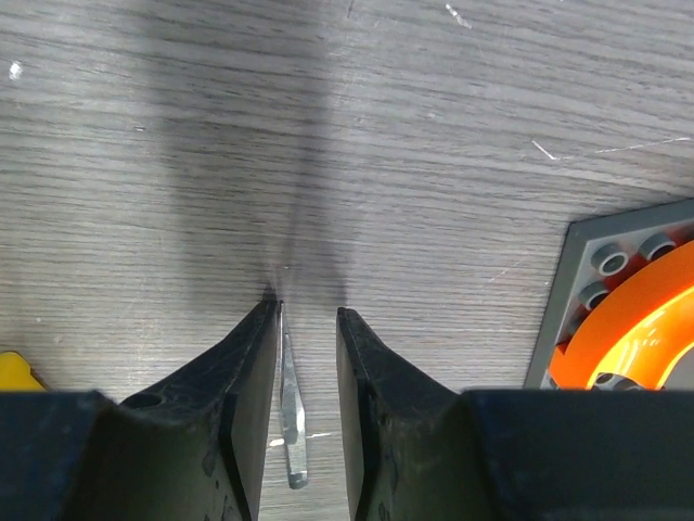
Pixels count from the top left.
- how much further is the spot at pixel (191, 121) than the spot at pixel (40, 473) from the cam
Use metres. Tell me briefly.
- Looks like 0.078 m.
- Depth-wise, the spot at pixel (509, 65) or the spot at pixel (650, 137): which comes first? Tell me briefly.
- The spot at pixel (509, 65), by the look of it.
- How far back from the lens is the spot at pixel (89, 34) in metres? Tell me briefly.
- Approximately 0.092 m.
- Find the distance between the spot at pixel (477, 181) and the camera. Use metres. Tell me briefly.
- 0.137 m from the camera.
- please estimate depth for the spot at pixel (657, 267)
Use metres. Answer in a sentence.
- It's roughly 0.149 m from the lens.
